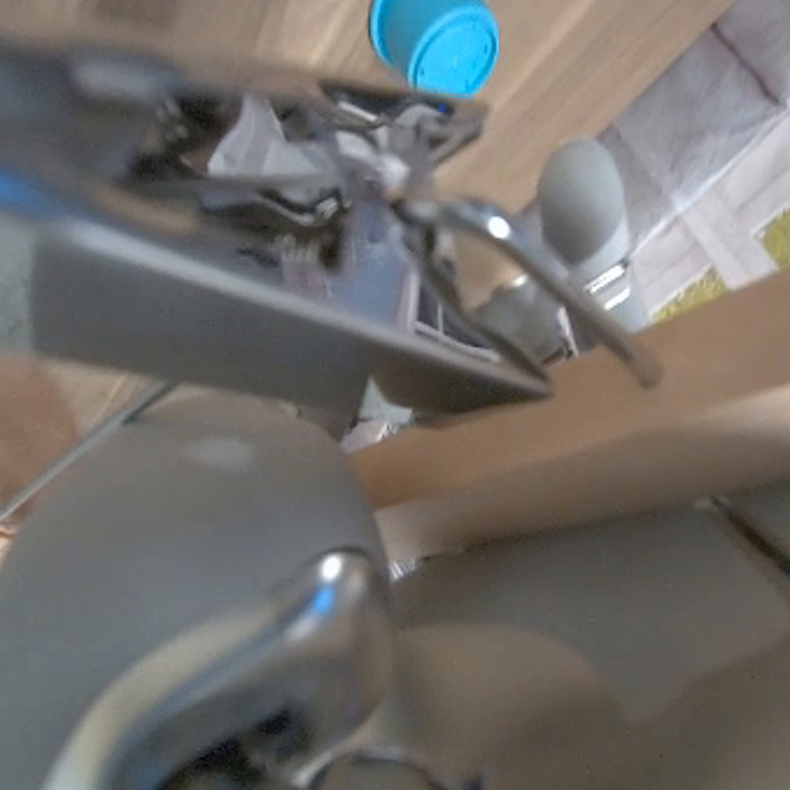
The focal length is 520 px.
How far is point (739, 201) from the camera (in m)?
0.491
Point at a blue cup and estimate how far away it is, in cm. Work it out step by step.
Pixel: (432, 24)
Edges: (369, 30), (497, 30)
Span in pixels = 497 − 369 = 128 px
True span ≈ 7.7 cm
Depth = focal length × true span ÷ span in pixels = 520 × 7.7 ÷ 128 = 31.3 cm
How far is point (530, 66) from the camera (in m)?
0.413
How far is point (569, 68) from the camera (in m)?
0.440
